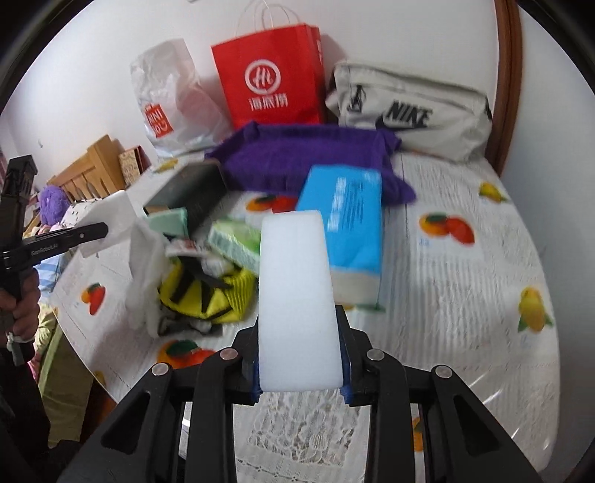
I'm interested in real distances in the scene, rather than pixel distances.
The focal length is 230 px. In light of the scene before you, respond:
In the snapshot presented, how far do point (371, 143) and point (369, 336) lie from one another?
1.188 feet

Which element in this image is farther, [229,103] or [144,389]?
[229,103]

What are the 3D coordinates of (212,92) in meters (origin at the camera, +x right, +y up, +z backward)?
(-0.272, 0.482, -0.527)

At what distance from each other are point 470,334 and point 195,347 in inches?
10.79

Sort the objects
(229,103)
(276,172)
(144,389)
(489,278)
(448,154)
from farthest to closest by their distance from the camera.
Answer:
(229,103)
(448,154)
(276,172)
(489,278)
(144,389)

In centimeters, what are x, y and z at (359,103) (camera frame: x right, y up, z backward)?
(11.4, 29.9, -37.9)

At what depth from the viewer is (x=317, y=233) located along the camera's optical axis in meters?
0.10

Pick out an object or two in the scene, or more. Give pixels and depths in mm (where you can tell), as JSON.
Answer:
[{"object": "white glove", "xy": [146, 267], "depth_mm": 190}, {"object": "yellow mesh pouch", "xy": [219, 297]}, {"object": "counter", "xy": [464, 297], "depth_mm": 195}, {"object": "blue tissue pack", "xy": [343, 230], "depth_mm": 195}]

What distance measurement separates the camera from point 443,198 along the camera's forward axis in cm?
29.9

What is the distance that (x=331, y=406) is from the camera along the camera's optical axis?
153 millimetres

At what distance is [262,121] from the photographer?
0.49 metres

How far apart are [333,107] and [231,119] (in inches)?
11.03

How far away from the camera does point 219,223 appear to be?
223 millimetres

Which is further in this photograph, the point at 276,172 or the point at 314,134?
the point at 314,134

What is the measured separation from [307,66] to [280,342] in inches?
19.97

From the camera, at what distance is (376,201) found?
217 millimetres

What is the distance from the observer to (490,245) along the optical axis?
231 mm

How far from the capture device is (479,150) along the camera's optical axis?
380 mm
